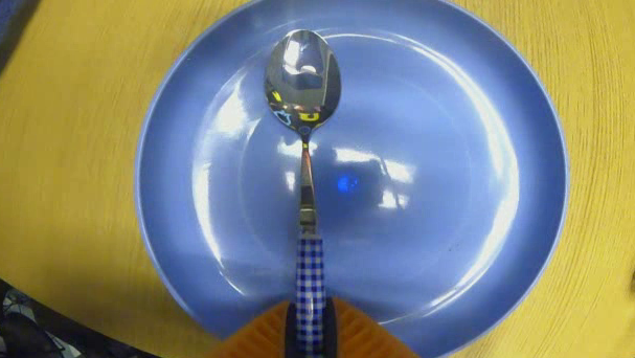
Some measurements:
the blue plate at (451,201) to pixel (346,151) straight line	6.0 cm.
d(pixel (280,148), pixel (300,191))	2.5 cm.
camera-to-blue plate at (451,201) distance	16.2 cm.
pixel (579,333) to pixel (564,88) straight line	19.9 cm.
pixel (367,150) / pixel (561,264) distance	15.2 cm.
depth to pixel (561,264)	17.1 cm.
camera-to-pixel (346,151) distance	16.3 cm.
